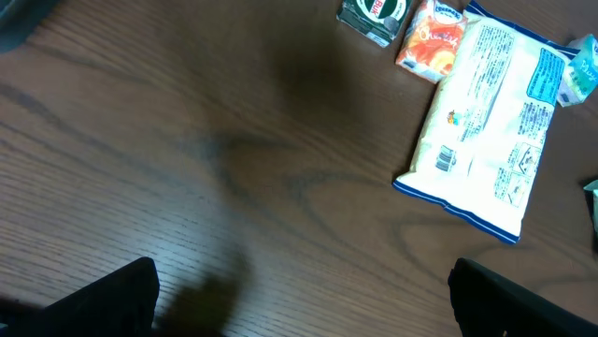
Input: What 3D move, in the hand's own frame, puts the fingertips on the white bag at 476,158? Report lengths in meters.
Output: 0.173 to the right, then 0.048 down, then 0.199 forward
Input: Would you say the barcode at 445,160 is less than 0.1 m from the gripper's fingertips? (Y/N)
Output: N
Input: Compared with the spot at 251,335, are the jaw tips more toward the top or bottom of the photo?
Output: top
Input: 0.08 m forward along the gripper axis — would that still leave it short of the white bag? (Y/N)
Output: Y
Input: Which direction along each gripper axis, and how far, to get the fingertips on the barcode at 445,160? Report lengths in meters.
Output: 0.141 to the right, then 0.050 down, then 0.198 forward
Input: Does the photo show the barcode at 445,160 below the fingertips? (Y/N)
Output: N
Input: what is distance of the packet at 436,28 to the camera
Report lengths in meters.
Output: 0.301
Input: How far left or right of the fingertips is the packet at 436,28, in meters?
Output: 0.136 to the right
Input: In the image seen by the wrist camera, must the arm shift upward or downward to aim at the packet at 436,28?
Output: up
